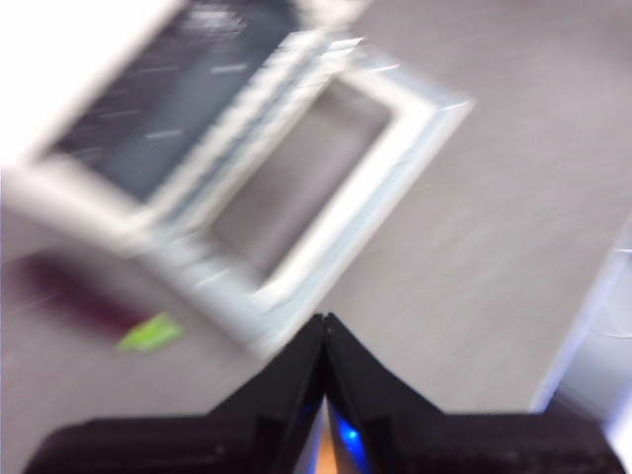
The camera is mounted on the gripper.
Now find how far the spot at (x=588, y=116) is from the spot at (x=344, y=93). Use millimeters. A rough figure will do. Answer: Around 243 mm, point to point.
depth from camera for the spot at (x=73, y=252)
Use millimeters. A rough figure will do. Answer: I'd say 464 mm.
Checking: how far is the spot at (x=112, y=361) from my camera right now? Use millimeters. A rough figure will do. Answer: 430 mm, roughly.
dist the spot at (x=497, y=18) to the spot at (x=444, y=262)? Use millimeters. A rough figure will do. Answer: My estimate is 278 mm.
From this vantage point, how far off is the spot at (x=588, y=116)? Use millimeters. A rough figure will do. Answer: 443 mm.
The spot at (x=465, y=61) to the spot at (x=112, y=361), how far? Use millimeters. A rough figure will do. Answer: About 467 mm apart.
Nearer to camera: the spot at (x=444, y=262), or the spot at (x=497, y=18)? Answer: Going with the spot at (x=444, y=262).
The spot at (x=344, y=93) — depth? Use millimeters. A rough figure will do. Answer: The depth is 479 mm.
